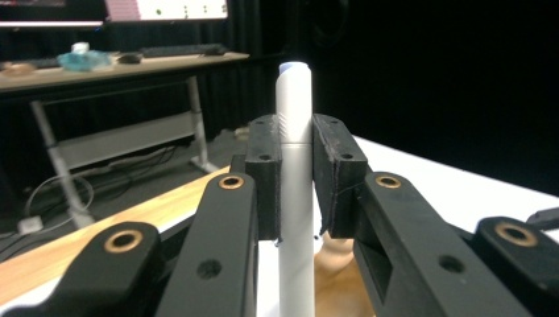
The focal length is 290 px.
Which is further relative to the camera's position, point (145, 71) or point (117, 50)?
point (117, 50)

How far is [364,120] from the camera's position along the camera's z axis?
1.195 m

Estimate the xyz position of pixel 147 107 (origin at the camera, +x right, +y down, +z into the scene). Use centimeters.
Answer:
(-74.8, -28.8, 162.2)

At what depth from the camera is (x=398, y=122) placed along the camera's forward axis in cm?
107.2

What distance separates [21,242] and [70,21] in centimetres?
100.6

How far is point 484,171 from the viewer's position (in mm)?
894

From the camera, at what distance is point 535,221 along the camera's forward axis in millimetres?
237

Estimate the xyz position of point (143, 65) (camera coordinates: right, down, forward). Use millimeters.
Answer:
(-536, -368, 1126)

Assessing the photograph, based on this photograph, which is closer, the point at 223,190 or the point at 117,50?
the point at 223,190

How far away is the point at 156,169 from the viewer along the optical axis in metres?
1.884

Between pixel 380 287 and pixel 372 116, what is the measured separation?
1.164 metres

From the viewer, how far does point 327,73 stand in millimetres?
1288

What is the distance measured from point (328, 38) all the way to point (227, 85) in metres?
1.130

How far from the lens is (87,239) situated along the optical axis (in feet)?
1.221

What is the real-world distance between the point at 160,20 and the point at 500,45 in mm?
1406

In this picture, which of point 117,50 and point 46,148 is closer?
point 46,148

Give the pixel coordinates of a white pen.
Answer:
(294, 192)

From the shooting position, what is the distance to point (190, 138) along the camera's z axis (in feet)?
7.049
